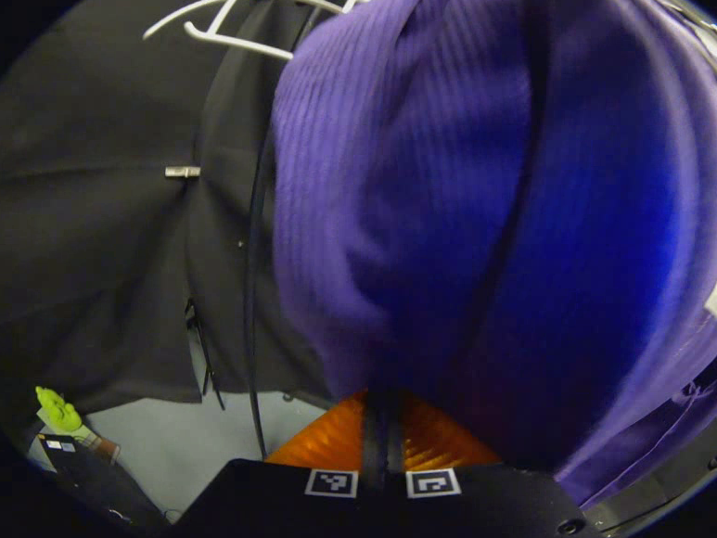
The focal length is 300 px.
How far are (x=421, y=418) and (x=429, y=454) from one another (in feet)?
0.082

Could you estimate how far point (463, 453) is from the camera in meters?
0.078

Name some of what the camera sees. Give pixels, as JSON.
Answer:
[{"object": "purple garment", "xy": [522, 196]}]

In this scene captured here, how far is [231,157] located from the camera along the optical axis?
681mm

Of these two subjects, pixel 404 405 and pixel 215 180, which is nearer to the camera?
pixel 404 405

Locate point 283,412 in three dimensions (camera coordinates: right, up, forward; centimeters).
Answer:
(-27.0, -56.9, 90.6)

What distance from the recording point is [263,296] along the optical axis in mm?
763

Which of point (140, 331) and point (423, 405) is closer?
point (423, 405)

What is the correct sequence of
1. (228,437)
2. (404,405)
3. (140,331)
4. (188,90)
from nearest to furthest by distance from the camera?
1. (404,405)
2. (188,90)
3. (140,331)
4. (228,437)

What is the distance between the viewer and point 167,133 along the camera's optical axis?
1.862 feet

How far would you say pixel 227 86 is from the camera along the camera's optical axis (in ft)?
1.978

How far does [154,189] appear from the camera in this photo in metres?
0.602

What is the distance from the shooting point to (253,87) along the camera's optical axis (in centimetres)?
61.3

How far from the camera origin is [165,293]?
2.381 feet

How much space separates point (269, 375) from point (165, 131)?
2.872 ft

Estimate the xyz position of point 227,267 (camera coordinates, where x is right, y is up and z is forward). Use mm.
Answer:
(-375, 1, 791)

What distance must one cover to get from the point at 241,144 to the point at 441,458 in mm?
813

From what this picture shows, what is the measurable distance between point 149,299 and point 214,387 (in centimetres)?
47.5
